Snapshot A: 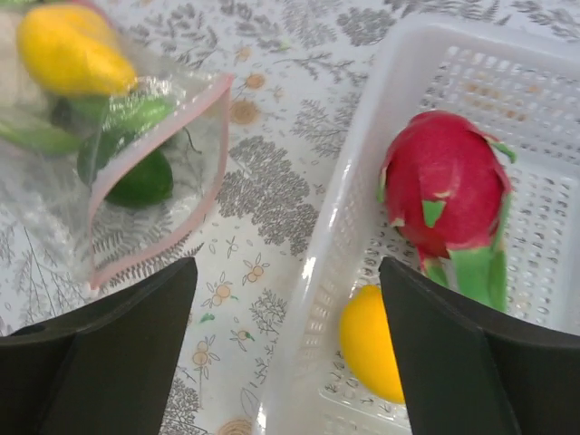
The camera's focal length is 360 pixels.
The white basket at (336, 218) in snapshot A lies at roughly 23.9 centimetres from the camera.
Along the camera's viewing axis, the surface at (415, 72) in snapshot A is 32.3 centimetres out.
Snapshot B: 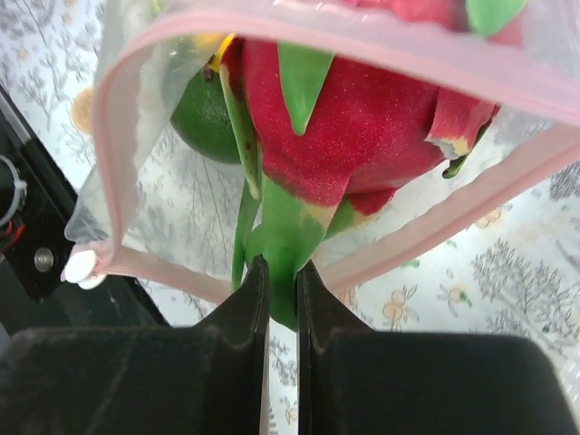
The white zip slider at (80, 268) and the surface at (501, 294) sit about 23.7 centimetres from each other.
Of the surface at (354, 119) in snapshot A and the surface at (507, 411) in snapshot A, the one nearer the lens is the surface at (507, 411) in snapshot A.
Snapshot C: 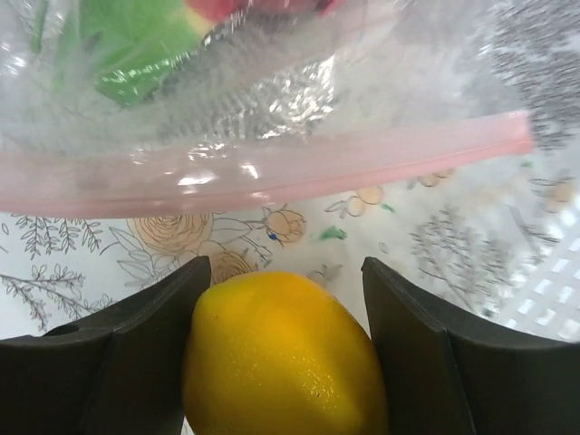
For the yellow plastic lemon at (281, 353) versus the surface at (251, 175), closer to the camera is the yellow plastic lemon at (281, 353).
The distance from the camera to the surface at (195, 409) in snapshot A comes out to 30.1 centimetres.
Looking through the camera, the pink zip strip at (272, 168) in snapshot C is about 17.1 centimetres away.
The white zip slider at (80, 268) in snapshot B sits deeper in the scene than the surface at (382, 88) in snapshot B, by 5.4 centimetres.
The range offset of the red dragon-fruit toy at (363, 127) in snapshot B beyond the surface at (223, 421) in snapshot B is 5.6 centimetres.
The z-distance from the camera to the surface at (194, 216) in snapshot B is 27.7 centimetres.
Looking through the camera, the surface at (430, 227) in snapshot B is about 23.1 centimetres away.
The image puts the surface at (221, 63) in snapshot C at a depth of 16.5 centimetres.
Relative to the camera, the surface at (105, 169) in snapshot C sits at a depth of 17.1 centimetres.
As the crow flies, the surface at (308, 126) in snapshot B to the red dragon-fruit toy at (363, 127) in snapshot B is 1.5 centimetres.
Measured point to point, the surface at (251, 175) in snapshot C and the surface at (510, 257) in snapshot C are 13.4 centimetres apart.
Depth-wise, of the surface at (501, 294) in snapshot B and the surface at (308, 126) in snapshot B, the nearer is the surface at (308, 126) in snapshot B.
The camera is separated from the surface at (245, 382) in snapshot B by 5.2 centimetres.
